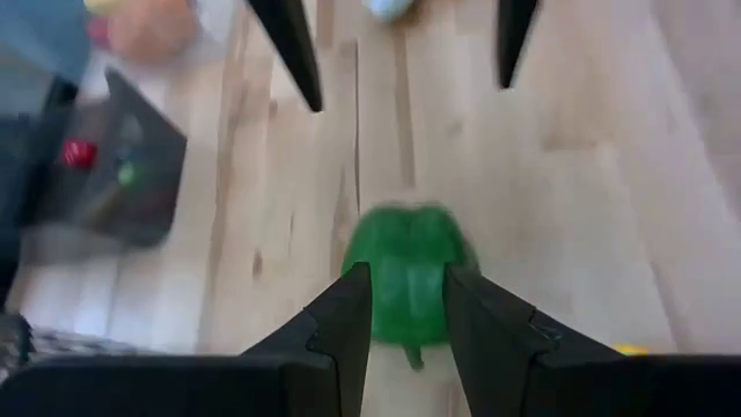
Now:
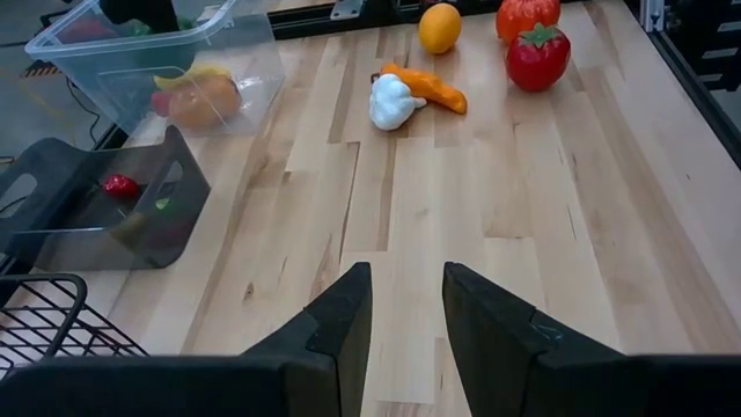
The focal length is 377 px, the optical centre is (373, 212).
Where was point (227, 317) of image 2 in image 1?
[239, 297]
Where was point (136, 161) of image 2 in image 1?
[89, 119]
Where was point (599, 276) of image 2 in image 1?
[716, 185]
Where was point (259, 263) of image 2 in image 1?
[263, 225]
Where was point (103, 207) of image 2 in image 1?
[74, 181]
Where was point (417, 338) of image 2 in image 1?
hidden
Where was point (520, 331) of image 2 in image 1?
on the gripper
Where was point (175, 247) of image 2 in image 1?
[162, 219]
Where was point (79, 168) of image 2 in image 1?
[30, 137]
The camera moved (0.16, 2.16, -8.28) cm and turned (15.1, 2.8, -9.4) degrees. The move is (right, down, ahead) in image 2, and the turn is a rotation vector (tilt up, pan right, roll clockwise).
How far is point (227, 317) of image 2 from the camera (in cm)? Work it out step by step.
Same point in image 1: (239, 297)
Lens distortion: small
Without the rotation = (239, 297) rotated by (-15.1, -2.8, 9.4) degrees = (182, 385)
Disparity in y = 385 - 317 = 68 px
Pixels from centre = 385 - 212 = 173 px
Depth = (focal length · move down - pixels from centre · move ahead) / disparity = (377 · 2.16 - 173 · (-8.28)) / 68 = (814.32 - (-1432.44)) / 68 = 2246.76 / 68 = 33.0 cm
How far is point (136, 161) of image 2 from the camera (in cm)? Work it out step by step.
Same point in image 1: (89, 119)
Lens distortion: small
Without the rotation = (89, 119) rotated by (-15.1, -2.8, 9.4) degrees = (84, 172)
Disparity in x = 84 - 136 = -52 px
Pixels from centre = 84 - 373 = -289 px
Depth = (focal length · move right - pixels from centre · move ahead) / disparity = (377 · 0.16 - (-289) · (-8.28)) / (-52) = (60.32 - 2392.92) / (-52) = -2332.6 / (-52) = 44.9 cm
